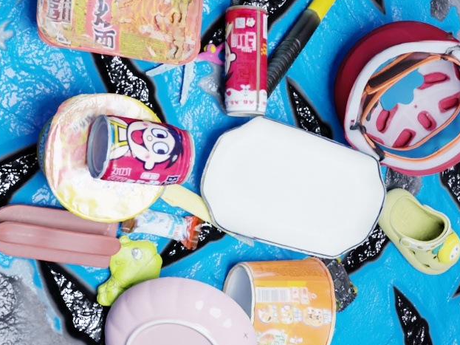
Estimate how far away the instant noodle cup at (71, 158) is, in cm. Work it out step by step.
Opposite edges: (103, 92), (103, 222)
True size ≈ 14.5 cm
Apparent size = 222 - 92 = 130 px
Focal length ≈ 680 px
Depth = focal length * true size / apparent size = 680 * 14.5 / 130 = 75.8 cm
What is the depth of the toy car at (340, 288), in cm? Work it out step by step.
Opposite edges: (325, 258), (342, 311)
True size ≈ 8.3 cm
Apparent size = sqrt((342 - 325)^2 + (311 - 258)^2) = 56 px
Depth = focal length * true size / apparent size = 680 * 8.3 / 56 = 100.8 cm
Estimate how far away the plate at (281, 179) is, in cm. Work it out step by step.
Opposite edges: (206, 160), (378, 217)
True size ≈ 24.5 cm
Apparent size = sqrt((378 - 206)^2 + (217 - 160)^2) = 181 px
Depth = focal length * true size / apparent size = 680 * 24.5 / 181 = 92.0 cm
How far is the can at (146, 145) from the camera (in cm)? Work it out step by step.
Opposite edges: (87, 145), (194, 158)
True size ≈ 11.1 cm
Apparent size = sqrt((194 - 87)^2 + (158 - 145)^2) = 108 px
Depth = focal length * true size / apparent size = 680 * 11.1 / 108 = 69.9 cm
